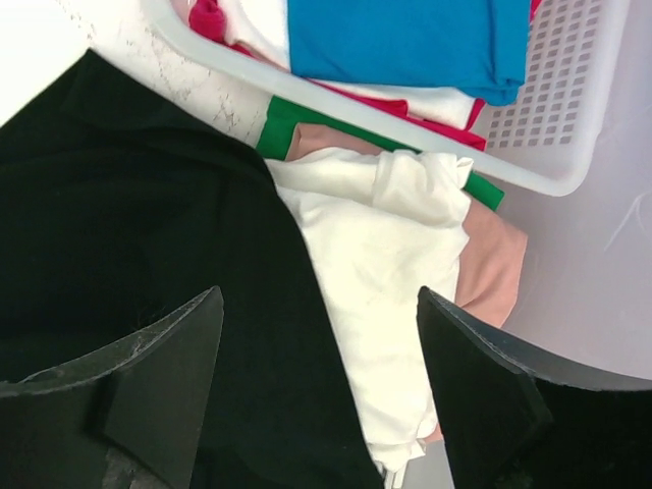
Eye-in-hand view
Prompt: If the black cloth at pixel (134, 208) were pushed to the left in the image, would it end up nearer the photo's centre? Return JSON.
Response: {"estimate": "no"}

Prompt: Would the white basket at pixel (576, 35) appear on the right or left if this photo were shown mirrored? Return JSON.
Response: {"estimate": "left"}

